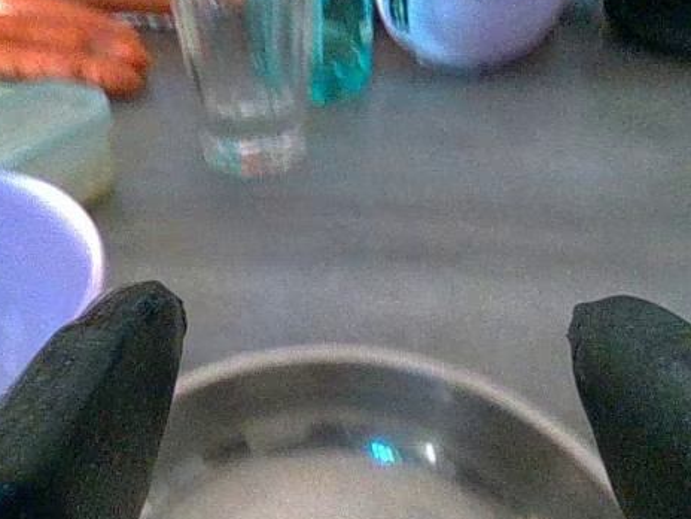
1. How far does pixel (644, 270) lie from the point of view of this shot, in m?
0.261 metres
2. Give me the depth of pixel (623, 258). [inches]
10.5 inches
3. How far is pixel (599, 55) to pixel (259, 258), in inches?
13.1 inches
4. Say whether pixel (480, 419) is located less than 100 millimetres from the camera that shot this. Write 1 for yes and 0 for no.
0
